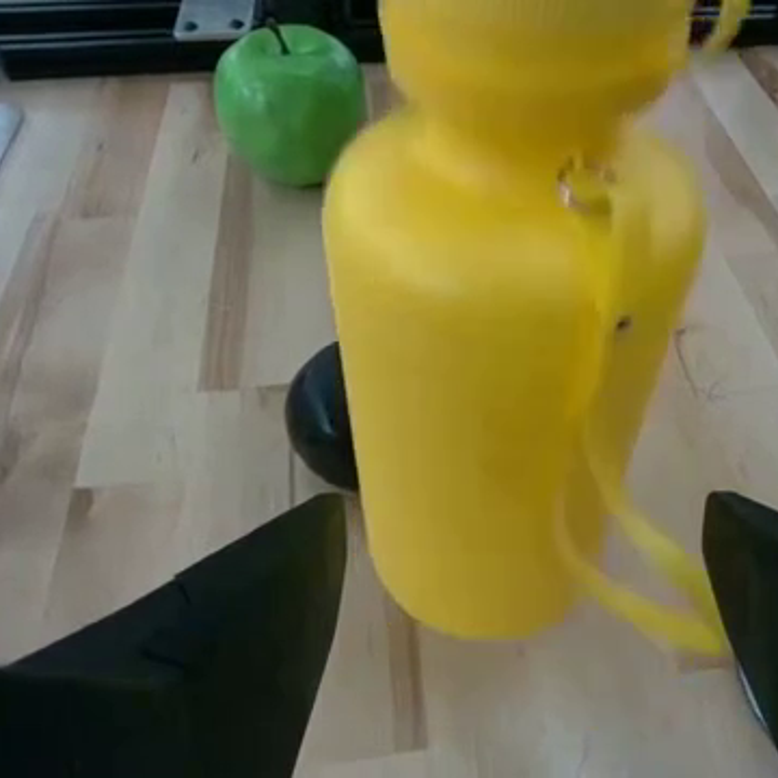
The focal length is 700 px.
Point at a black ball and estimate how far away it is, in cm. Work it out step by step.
Location: (318, 411)
Opposite edges: (309, 361), (326, 478)
Size in the image = sqrt((326 - 309)^2 + (478 - 361)^2) = 118 px
True size: about 4.4 cm
Distance = focal length * true size / size in the image = 700 * 4.4 / 118 = 26.1 cm
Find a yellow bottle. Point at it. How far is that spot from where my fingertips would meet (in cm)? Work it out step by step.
Where the fingertips would meet: at (531, 517), depth: about 11.0 cm
Yellow bottle: at (515, 217), depth: about 11.0 cm
Forward = object depth - fingertip depth = 11.0 - 11.0 = 0.0 cm
Right of the fingertips: about -0.2 cm
Down from the fingertips: about -4.7 cm
Total distance = sqrt(forward^2 + right^2 + down^2) = sqrt(0.0^2 + (-0.2)^2 + (-4.7)^2) = 4.7 cm
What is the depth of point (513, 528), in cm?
15.0
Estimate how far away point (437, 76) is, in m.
0.099
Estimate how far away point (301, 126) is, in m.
0.355
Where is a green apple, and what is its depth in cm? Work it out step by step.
Location: (290, 83)
Opposite edges: (217, 105), (364, 105)
Size in the image = 364 - 217 = 147 px
True size: about 7.5 cm
Distance = focal length * true size / size in the image = 700 * 7.5 / 147 = 35.7 cm
